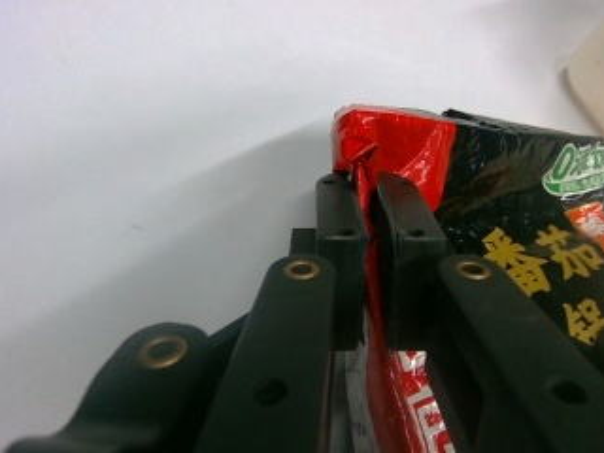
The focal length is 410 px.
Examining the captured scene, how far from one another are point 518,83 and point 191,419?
0.719ft

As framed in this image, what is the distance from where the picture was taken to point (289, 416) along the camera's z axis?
0.155 ft

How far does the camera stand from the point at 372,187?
0.102 m

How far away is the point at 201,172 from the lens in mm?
135

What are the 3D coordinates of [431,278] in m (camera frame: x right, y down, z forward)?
(0.025, 0.010, 0.078)

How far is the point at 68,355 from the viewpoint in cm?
10.6

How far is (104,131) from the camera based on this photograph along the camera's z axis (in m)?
0.131

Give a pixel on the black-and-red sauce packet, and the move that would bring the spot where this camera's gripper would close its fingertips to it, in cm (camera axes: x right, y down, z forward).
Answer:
[512,234], offset (5.4, 0.7, 1.9)

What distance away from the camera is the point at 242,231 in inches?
5.17

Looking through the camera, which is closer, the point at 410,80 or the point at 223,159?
the point at 223,159

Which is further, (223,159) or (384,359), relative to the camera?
(223,159)

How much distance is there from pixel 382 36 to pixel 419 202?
12.7 centimetres

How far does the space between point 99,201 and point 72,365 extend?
0.045 meters

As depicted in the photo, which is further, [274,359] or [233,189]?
[233,189]

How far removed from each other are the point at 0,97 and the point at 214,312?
0.289 feet

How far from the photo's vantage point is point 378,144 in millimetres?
104

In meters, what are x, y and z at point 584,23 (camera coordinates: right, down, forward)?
(0.182, -0.131, 0.249)

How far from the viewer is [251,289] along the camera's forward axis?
0.125 m
